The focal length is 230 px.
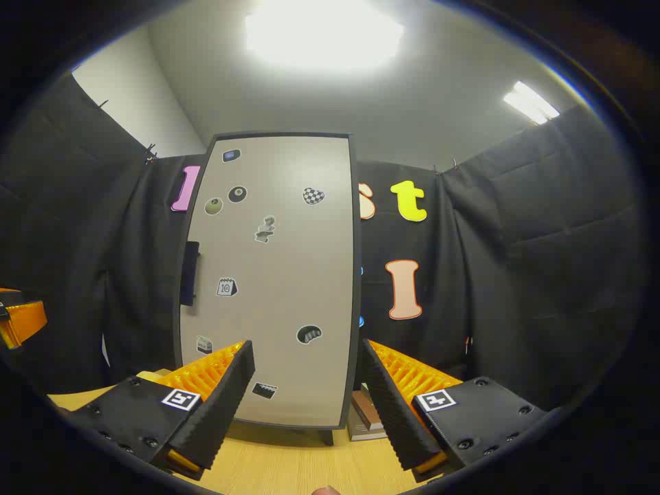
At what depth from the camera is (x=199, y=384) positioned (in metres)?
0.074

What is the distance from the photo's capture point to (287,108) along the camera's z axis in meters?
1.925

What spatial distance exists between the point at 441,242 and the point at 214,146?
0.976 meters

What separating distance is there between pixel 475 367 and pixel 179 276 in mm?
1029

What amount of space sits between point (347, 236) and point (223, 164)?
366 mm

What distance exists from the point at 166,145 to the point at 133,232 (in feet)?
6.697

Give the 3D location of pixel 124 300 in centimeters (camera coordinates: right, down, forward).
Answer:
(-97.0, 28.2, 67.6)

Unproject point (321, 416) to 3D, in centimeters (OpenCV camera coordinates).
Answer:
(-0.6, 40.5, 33.7)

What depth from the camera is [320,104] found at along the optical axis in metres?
1.905

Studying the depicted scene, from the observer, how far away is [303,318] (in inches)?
15.43

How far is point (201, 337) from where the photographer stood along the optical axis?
35.1 cm

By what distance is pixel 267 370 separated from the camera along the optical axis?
14.03 inches

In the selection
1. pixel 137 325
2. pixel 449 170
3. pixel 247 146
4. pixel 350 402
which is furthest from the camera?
pixel 449 170

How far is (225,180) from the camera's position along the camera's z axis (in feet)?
1.497

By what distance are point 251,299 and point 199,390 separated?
0.336 m

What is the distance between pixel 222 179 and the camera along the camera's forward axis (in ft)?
1.497

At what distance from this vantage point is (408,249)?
107.5 cm

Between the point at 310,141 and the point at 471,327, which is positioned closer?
the point at 310,141

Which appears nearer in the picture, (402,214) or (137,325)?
(137,325)

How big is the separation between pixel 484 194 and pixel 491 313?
1.803 feet

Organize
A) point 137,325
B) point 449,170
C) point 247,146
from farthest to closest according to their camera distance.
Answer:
point 449,170 > point 137,325 > point 247,146

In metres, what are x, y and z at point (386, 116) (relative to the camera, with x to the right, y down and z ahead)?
(0.672, -1.667, 2.020)

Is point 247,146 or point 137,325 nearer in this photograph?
point 247,146
